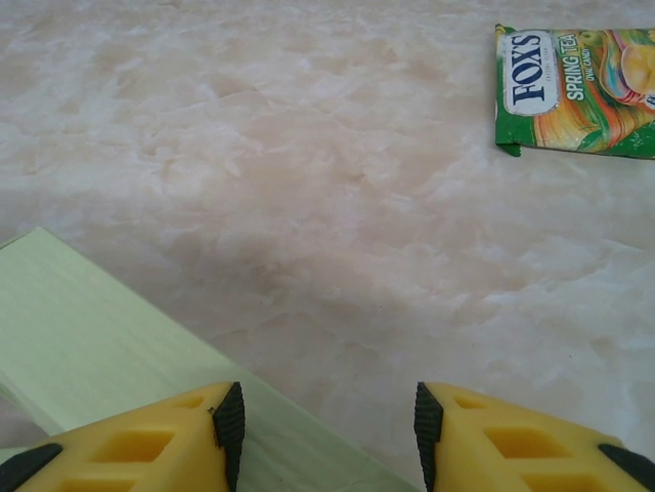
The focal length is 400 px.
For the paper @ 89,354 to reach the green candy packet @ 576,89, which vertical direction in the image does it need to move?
up

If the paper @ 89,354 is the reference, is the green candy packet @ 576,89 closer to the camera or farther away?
farther

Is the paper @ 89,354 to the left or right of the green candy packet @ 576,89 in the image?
left

